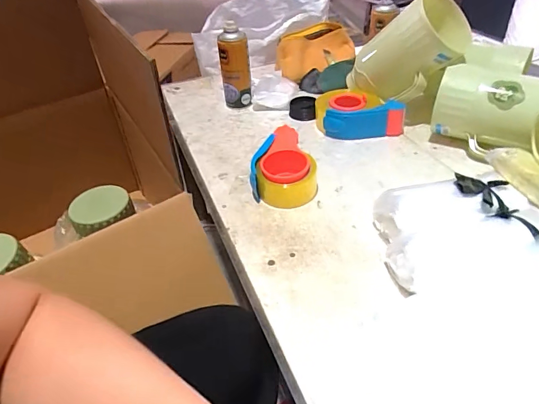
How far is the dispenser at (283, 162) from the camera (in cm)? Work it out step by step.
Edges: (284, 124), (284, 209)
True size ≈ 14.5 cm
Size in the image = 209 - 124 = 85 px
Focal length ≈ 400 px
Distance from the camera = focal length × true size / size in the image = 400 × 14.5 / 85 = 68.2 cm
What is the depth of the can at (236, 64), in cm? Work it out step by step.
Edges: (229, 19), (240, 108)
True size ≈ 19.9 cm
Size in the image = √((240 - 229)² + (108 - 19)²) = 90 px
Distance from the camera = focal length × true size / size in the image = 400 × 19.9 / 90 = 88.4 cm
